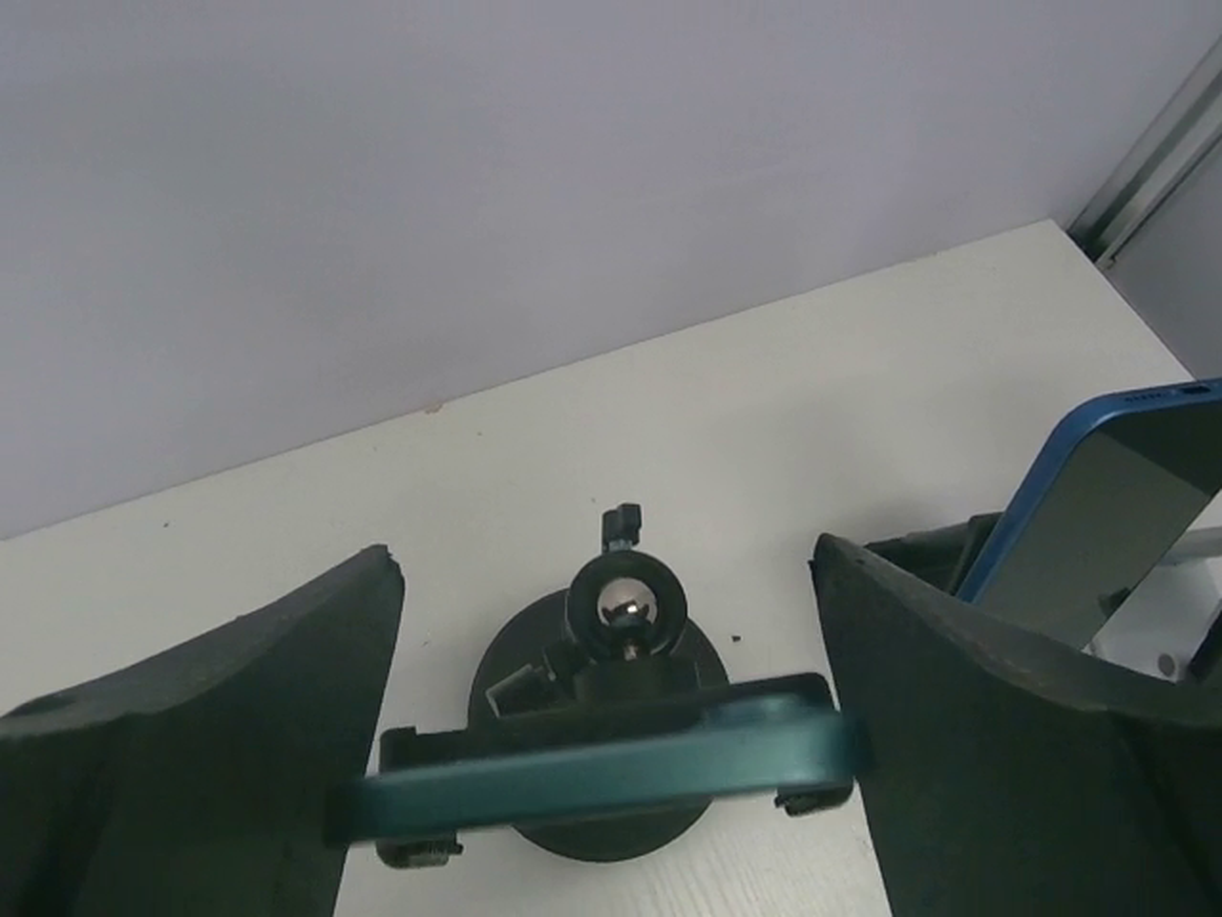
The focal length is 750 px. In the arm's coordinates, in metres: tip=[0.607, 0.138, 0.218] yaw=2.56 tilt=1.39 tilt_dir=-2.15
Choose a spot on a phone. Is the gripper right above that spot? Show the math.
Phone: at (1127, 469)
Where the gripper would land: (605, 731)
Offset right in the image: about 0.148 m
Offset up in the image: about 0.045 m
Image right, in the arm's axes = (cos(yaw), sin(yaw)) = (cos(2.56), sin(2.56)) = (-0.836, 0.549)
Image up, in the arm's axes = (-sin(yaw), cos(yaw)) = (-0.549, -0.836)
Move = offset right * image right + offset up * image up = 0.148 * (-0.836, 0.549) + 0.045 * (-0.549, -0.836) = (-0.148, 0.044) m
New position = tip + move = (0.607, 0.138) + (-0.148, 0.044) = (0.459, 0.182) m
Distance to move = sqrt((-0.148)^2 + 0.044^2) = 0.154 m
Lined up (within 0.02 m)? 0.154 >= 0.02, so no
